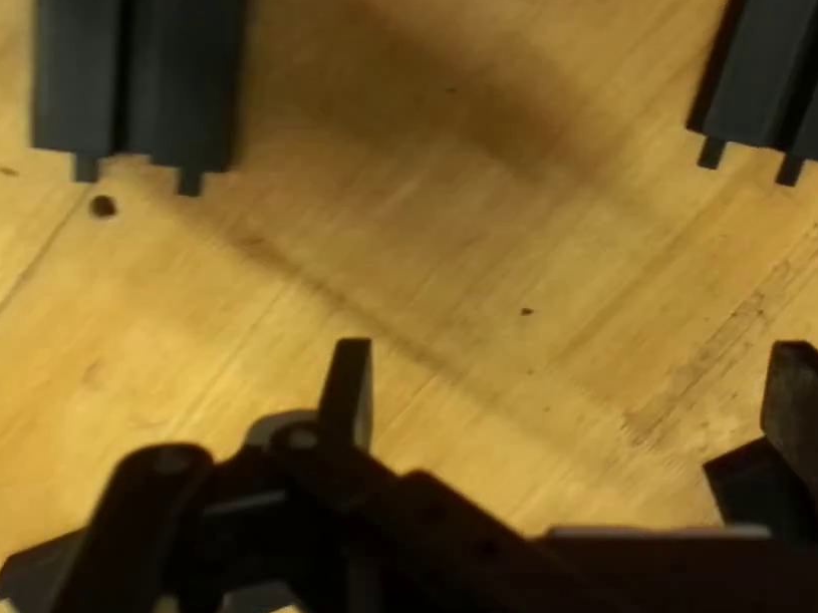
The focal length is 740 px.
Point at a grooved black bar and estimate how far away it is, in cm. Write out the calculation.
Location: (74, 15)
Edges: (36, 37), (120, 40)
Apparent size = sqrt((120 - 36)^2 + (40 - 37)^2) = 84 px
Real size ≈ 2.6 cm
Distance from the camera = focal length * real size / apparent size = 740 * 2.6 / 84 = 22.9 cm
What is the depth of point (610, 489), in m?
0.34
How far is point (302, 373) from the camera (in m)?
0.30
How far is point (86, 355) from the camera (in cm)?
28.4
